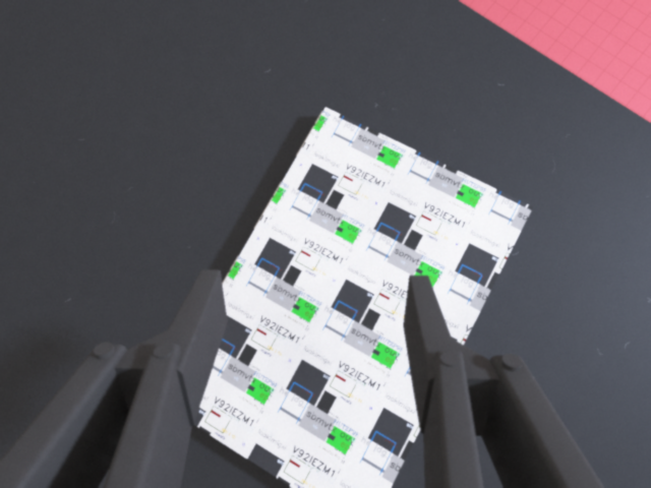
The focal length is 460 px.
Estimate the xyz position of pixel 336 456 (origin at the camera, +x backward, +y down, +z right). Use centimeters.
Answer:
(-25.5, 11.8, 0.6)

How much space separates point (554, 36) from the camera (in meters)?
1.201

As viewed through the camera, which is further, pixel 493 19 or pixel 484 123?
pixel 493 19

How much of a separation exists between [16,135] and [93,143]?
58 millimetres

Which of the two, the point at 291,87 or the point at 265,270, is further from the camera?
the point at 291,87

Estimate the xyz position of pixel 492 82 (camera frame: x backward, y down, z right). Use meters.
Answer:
(-0.299, -0.105, 0.109)

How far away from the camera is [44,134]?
1.056ft

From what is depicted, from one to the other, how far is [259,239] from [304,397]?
0.096 m

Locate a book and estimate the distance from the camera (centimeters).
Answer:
[344,302], 27.0 centimeters

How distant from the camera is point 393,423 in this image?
256 millimetres

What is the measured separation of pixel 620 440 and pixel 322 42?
30.4 centimetres

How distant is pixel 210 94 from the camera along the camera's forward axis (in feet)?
1.036

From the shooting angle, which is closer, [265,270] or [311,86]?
[265,270]

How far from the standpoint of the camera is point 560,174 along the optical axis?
28.5 centimetres

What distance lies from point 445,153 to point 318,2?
13.9cm

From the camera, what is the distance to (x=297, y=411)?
0.858 feet

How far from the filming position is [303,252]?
27.7 centimetres

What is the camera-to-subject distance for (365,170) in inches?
11.11
